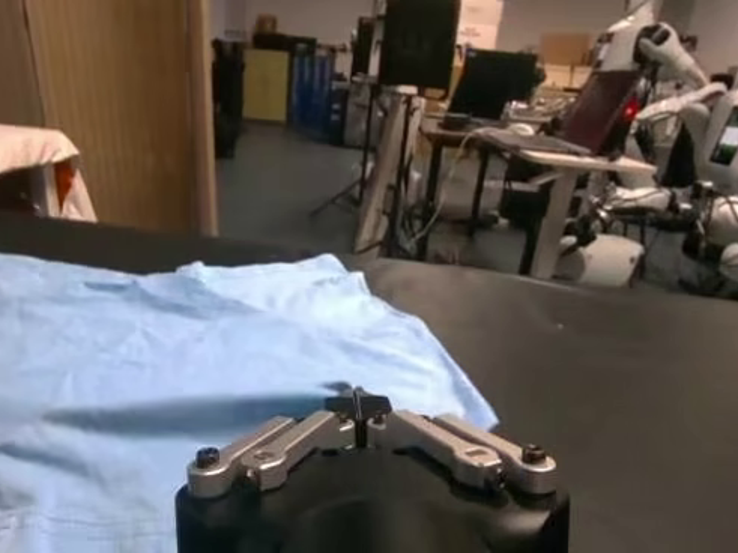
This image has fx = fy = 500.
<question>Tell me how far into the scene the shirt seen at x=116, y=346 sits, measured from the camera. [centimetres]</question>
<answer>33.3 cm</answer>
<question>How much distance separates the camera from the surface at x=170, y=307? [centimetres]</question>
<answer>38.6 cm</answer>
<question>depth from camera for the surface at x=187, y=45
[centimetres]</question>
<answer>171.9 cm</answer>
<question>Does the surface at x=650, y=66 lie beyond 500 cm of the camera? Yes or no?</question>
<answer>no</answer>
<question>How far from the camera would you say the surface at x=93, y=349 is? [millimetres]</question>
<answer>327 mm</answer>
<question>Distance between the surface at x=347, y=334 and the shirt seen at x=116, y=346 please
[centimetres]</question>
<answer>16.7 cm</answer>
